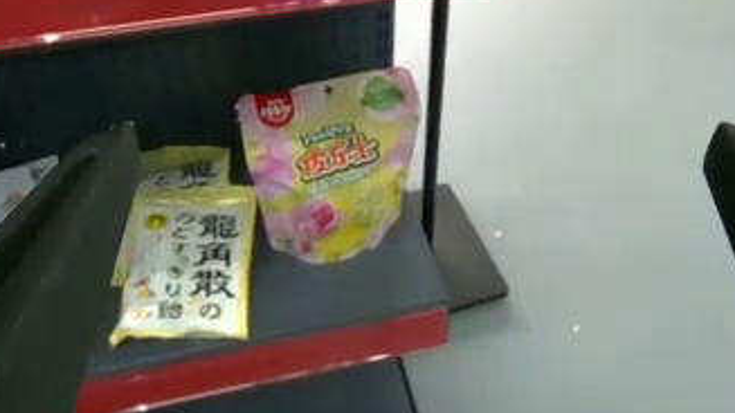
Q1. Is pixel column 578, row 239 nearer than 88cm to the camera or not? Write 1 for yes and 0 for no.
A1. 0

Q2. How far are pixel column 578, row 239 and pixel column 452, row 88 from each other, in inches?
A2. About 22.5in

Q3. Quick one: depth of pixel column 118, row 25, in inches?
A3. About 16.7in

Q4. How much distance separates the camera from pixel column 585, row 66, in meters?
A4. About 2.051m

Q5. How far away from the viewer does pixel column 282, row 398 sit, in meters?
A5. About 1.152m

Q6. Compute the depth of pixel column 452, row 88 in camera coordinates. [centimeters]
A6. About 197.1cm

